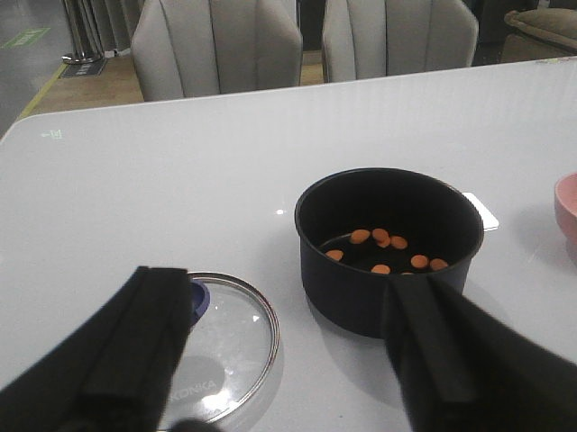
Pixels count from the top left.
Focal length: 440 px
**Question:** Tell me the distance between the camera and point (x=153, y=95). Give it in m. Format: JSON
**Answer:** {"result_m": 1.202}

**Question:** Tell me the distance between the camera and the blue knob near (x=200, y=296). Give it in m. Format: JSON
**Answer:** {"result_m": 0.377}

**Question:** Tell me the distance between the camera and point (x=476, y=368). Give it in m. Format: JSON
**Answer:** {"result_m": 0.074}

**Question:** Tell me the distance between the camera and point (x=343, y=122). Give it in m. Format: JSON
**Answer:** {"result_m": 0.771}

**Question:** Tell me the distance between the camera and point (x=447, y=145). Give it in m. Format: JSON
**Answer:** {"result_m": 0.691}

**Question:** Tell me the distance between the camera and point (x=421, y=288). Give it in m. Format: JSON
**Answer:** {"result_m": 0.095}

